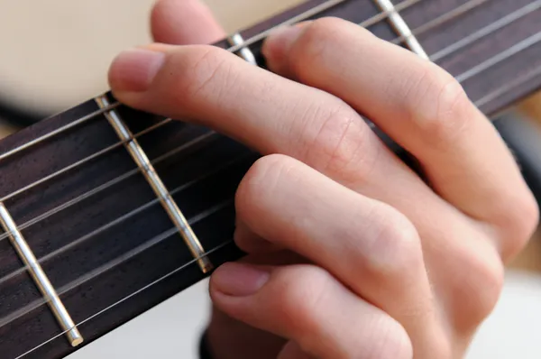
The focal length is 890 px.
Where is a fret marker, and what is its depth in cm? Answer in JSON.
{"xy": [156, 184], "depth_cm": 20.5}
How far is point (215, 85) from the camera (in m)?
0.191
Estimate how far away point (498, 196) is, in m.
0.206
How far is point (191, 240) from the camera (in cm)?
20.4
